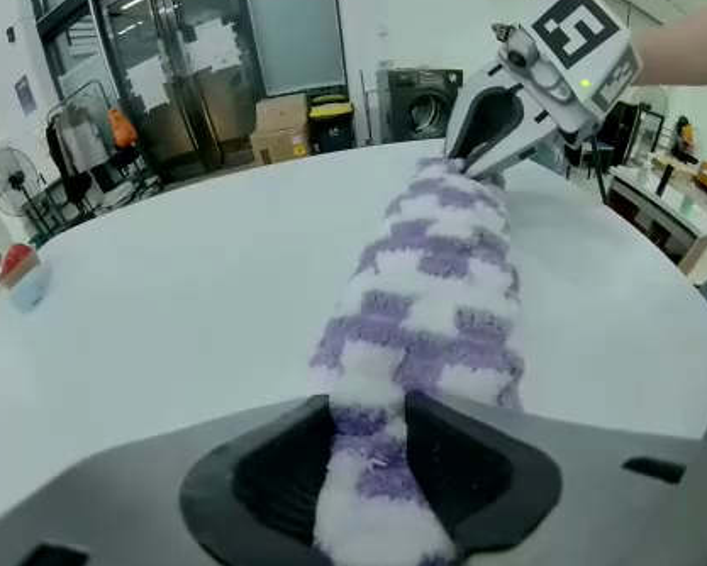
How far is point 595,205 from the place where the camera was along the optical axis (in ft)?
0.840

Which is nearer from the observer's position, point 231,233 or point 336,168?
point 231,233

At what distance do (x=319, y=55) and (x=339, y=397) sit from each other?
324.9 cm

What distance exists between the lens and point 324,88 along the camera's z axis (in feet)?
8.041

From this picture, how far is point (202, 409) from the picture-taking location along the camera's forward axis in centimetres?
14.2

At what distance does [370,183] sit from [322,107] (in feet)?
8.452

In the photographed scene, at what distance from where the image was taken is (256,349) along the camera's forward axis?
0.555 feet

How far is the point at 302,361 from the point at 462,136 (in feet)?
0.800

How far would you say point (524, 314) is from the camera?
0.536ft

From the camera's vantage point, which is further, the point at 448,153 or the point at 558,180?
the point at 558,180

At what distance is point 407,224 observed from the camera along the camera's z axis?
15.1cm

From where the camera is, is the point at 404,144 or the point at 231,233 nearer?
the point at 231,233

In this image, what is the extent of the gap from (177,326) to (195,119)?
131.00 inches

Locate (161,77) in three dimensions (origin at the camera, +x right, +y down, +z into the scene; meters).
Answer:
(-2.089, -2.172, 1.909)

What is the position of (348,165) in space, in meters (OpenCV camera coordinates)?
(-0.010, -0.200, 0.410)

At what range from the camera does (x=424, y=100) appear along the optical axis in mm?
1920

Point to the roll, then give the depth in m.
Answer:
[433, 288], 0.129 m

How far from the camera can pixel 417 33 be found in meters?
1.866
